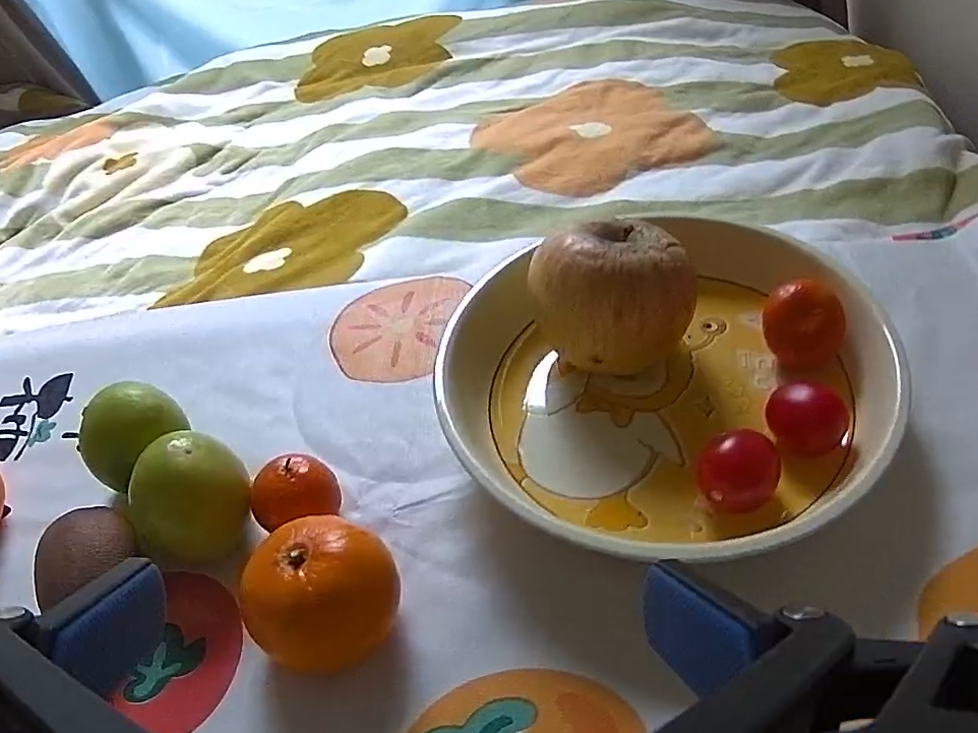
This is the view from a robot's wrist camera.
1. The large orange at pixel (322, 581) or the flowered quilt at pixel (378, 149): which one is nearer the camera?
The large orange.
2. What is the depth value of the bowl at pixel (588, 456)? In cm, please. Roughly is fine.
30 centimetres.
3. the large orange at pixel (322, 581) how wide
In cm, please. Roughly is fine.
6 centimetres.
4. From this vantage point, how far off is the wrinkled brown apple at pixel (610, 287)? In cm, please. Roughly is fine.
29 centimetres.
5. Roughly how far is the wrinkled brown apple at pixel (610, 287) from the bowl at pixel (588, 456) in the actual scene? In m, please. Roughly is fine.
0.07 metres.
